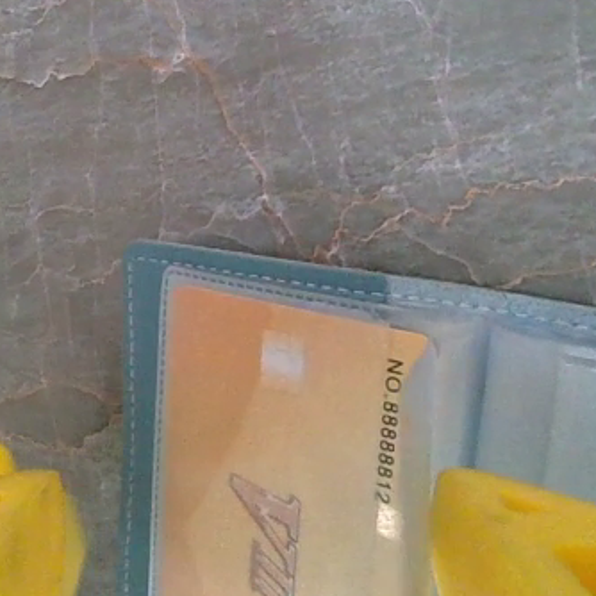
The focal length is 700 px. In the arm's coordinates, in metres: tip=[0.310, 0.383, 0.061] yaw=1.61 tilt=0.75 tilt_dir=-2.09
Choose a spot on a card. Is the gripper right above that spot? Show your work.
Card: pixel (273, 495)
Going straight down, the gripper lands at: (367, 431)
Offset right in the picture ≈ -0.020 m
Offset up in the picture ≈ -0.017 m
Picture right, in the arm's axes = (cos(yaw), sin(yaw)) = (cos(1.61), sin(1.61)) = (-0.039, 0.999)
Picture up, in the arm's axes = (-sin(yaw), cos(yaw)) = (-0.999, -0.039)
Move = offset right × picture right + offset up × picture up = -0.020 × (-0.039, 0.999) + (-0.017) × (-0.999, -0.039) = (0.018, -0.019) m
Target = tip + move = (0.310, 0.383) + (0.018, -0.019) = (0.328, 0.364) m
Distance to move = √(0.018² + (-0.019)²) = 0.026 m
Lined up (within 0.02 m)? 0.026 ≥ 0.02, so no
